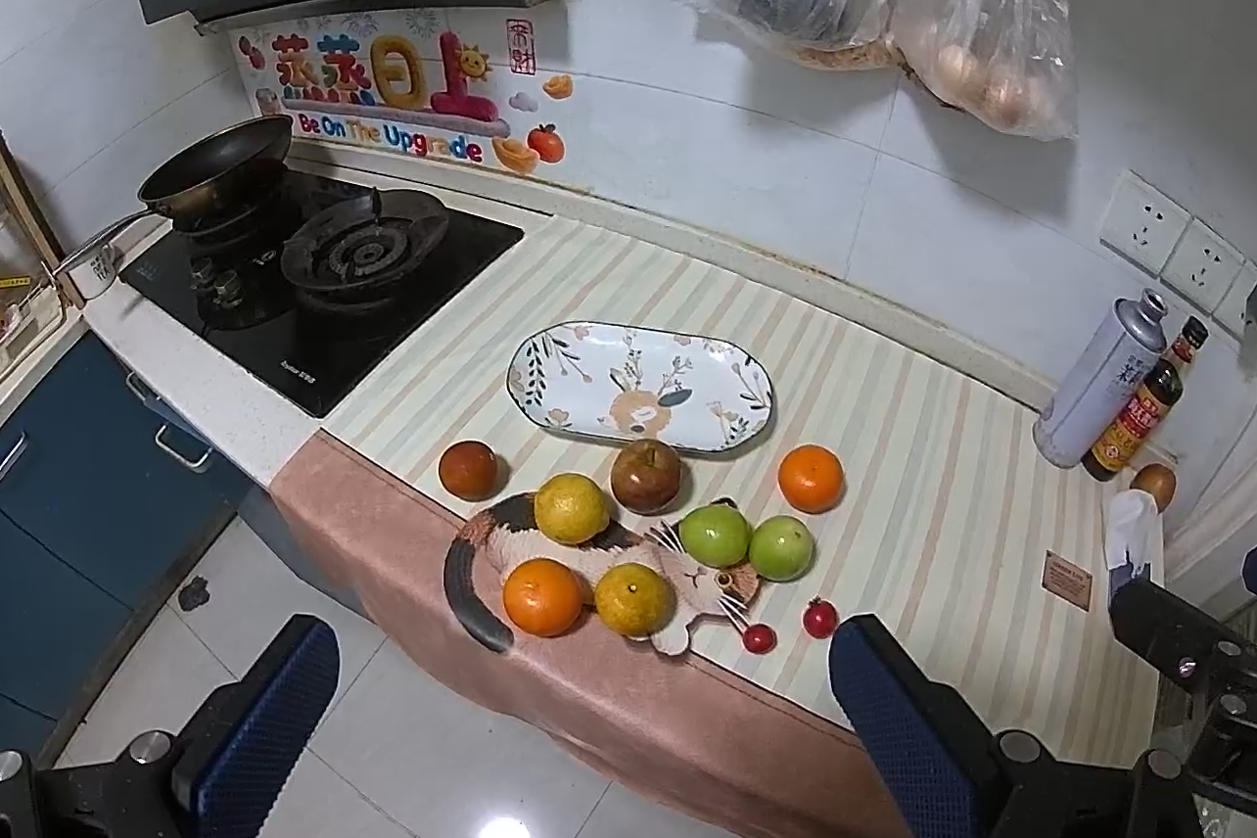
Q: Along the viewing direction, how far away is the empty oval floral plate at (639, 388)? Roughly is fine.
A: Somewhere near 64 centimetres.
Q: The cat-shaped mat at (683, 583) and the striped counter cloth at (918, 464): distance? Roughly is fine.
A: Best guess: 30 centimetres.
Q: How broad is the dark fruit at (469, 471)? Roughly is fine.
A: Something like 6 centimetres.
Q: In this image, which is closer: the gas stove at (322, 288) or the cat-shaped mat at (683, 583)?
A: the cat-shaped mat
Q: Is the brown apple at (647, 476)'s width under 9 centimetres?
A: yep
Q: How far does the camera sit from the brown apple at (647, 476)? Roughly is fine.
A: The depth is 52 centimetres.
